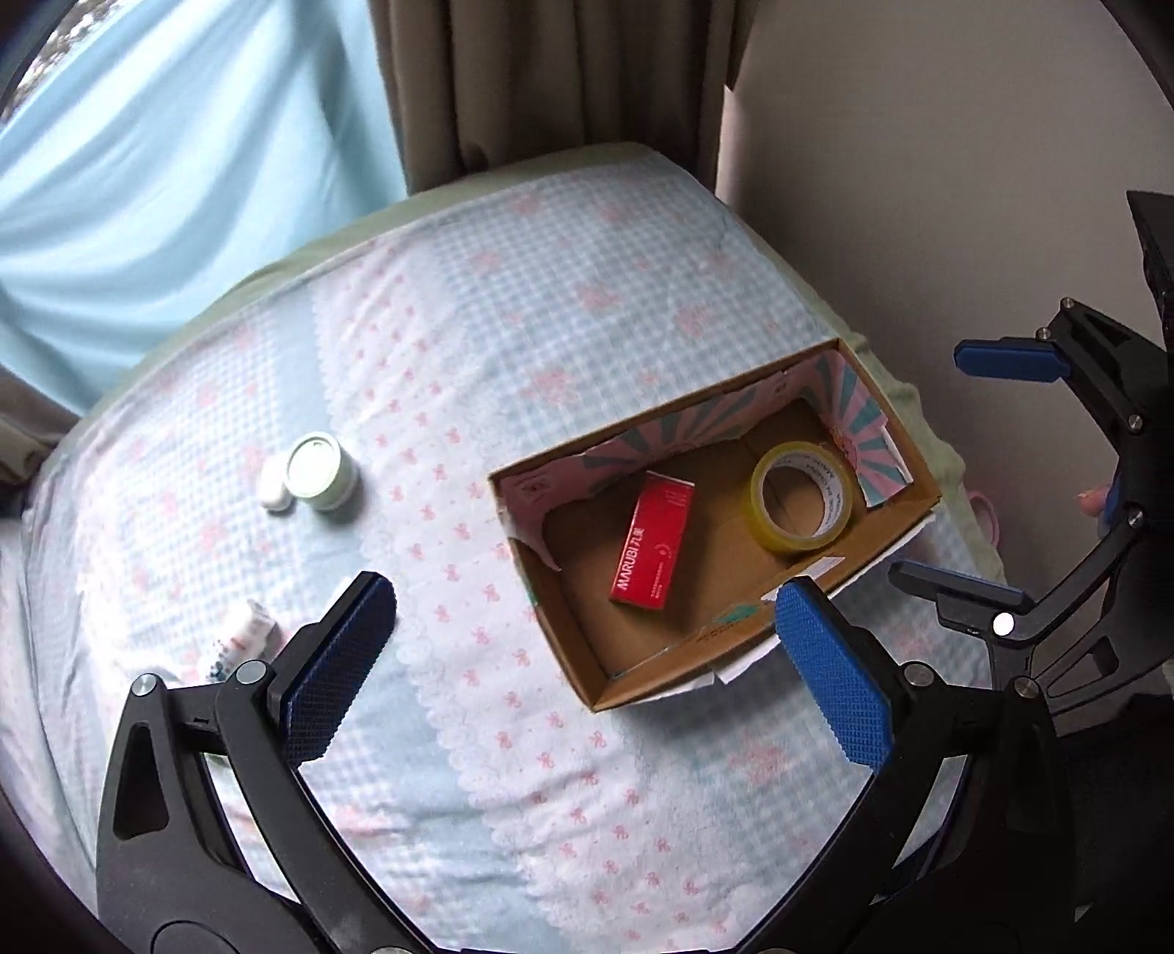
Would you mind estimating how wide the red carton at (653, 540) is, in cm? Approx. 4 centimetres.
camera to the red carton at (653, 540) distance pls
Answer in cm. Approx. 34 centimetres.
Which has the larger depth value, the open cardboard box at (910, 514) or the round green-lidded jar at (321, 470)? The round green-lidded jar.
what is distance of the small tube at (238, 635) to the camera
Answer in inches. Approx. 12 inches.
